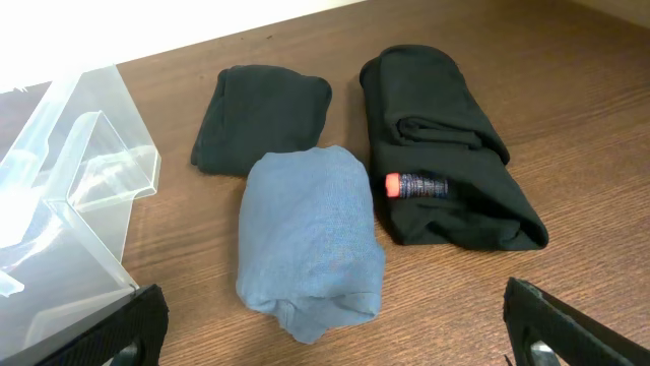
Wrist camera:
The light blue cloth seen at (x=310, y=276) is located 0.089 meters from the end effector's fingertips.
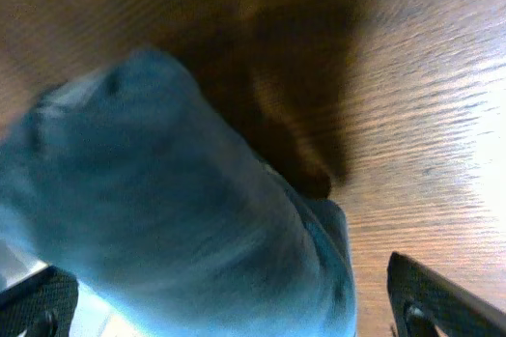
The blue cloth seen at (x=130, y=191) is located 0.044 meters from the end effector's fingertips.
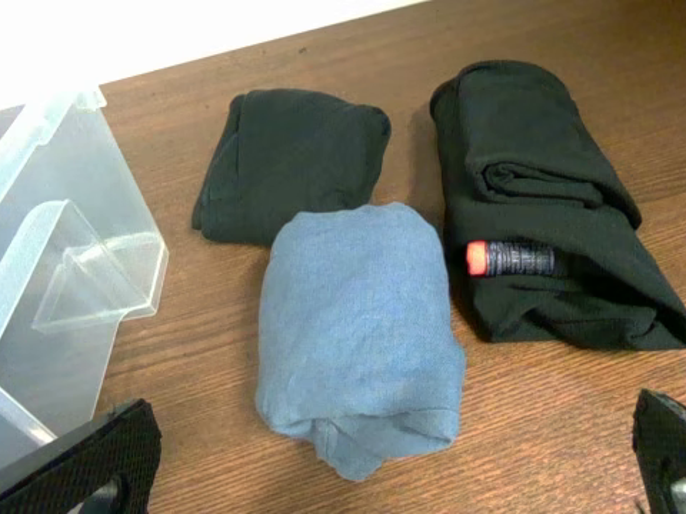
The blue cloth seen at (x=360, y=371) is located 0.090 meters from the end effector's fingertips.
